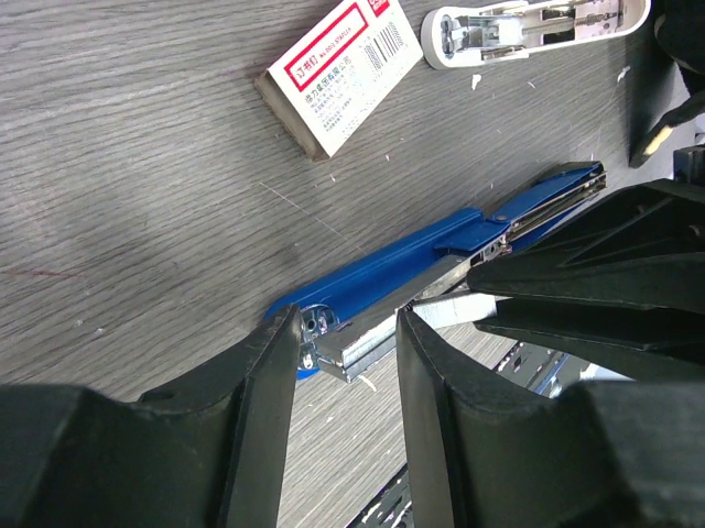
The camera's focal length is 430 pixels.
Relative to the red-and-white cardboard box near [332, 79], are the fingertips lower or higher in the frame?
lower
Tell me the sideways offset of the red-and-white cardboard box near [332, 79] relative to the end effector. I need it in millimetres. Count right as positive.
-6
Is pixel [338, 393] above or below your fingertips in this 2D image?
below
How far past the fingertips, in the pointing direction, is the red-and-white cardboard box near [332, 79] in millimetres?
70
